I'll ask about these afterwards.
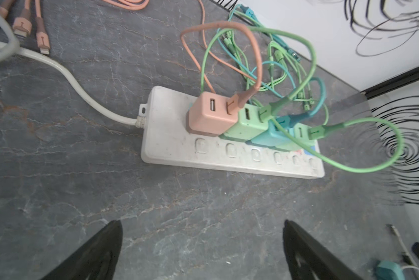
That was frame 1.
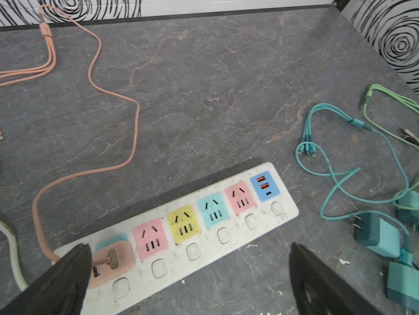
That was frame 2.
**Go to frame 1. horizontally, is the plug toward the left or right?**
left

